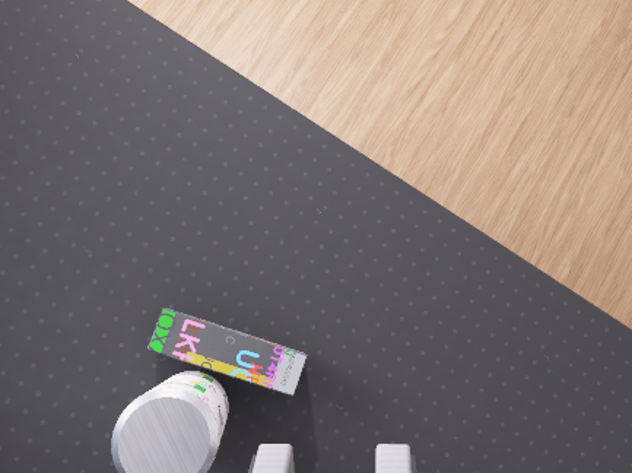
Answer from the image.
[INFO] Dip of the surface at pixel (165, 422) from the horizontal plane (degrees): 0
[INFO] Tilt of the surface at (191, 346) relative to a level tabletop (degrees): 0
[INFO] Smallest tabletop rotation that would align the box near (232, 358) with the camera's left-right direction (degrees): 19
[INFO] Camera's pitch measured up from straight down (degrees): 9
